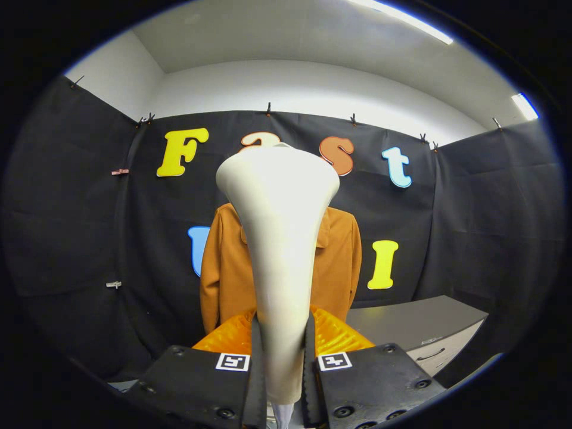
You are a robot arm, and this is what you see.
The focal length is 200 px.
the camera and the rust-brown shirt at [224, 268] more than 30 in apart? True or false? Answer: false
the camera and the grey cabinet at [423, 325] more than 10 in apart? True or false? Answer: true
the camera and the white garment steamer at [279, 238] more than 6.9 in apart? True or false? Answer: false
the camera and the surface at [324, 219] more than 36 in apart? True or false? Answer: false
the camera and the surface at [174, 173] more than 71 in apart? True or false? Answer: false
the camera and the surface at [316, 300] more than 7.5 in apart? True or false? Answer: true
